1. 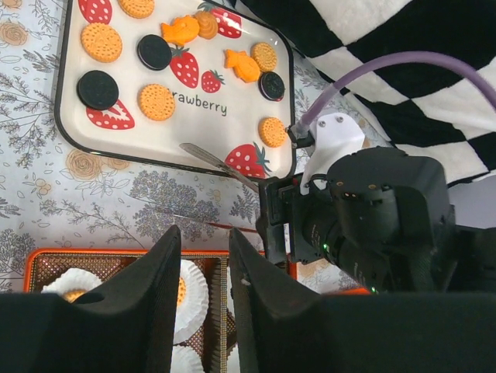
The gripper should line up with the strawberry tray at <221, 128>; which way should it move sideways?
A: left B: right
B: right
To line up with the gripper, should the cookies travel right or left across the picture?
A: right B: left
A: right
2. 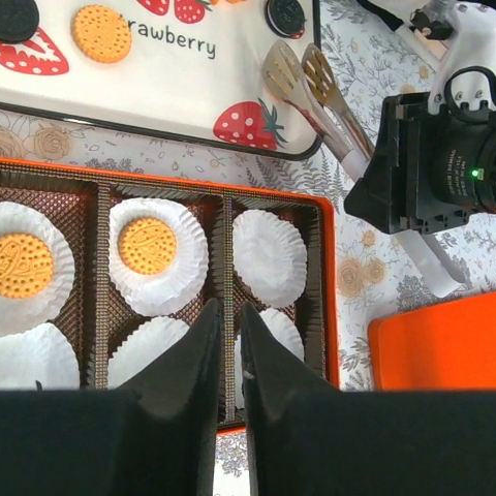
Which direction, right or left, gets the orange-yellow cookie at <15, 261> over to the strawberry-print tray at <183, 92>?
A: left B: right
B: right
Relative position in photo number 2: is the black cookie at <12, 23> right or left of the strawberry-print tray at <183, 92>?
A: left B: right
A: left
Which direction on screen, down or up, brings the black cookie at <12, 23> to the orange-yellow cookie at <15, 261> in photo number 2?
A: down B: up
A: down
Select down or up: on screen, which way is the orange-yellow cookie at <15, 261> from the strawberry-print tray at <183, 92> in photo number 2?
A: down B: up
A: down
